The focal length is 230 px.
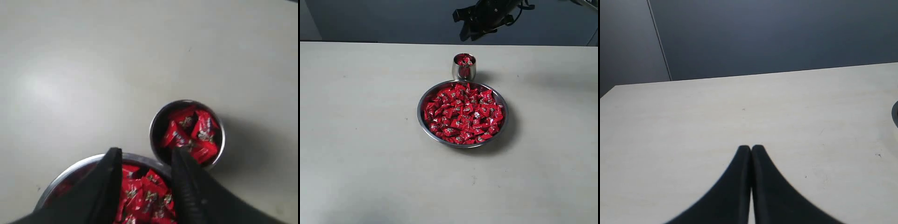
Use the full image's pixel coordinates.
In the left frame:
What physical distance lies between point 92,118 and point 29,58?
6.00 inches

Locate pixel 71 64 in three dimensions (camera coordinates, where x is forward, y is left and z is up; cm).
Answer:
(34.2, 11.3, 5.6)

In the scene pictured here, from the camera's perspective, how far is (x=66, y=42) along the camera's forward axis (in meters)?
0.352

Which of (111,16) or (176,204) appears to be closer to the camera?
(176,204)

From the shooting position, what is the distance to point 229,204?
0.068 m

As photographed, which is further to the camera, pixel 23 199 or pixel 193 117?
pixel 23 199

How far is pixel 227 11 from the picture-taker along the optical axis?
291 millimetres

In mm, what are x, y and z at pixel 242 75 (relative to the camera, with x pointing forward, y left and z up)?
(272, -111, 32)

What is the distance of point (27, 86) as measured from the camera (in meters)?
0.358

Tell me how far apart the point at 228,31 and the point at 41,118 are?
28.5 centimetres

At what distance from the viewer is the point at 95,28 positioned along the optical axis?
0.342 m

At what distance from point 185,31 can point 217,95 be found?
0.095m

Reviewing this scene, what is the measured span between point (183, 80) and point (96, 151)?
148 millimetres

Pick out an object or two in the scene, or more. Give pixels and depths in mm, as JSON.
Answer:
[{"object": "cup", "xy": [153, 126], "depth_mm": 211}]

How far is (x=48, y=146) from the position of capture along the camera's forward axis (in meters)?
0.328

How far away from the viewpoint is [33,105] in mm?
348

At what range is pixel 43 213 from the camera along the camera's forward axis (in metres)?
0.063

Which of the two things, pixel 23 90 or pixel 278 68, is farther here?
pixel 23 90
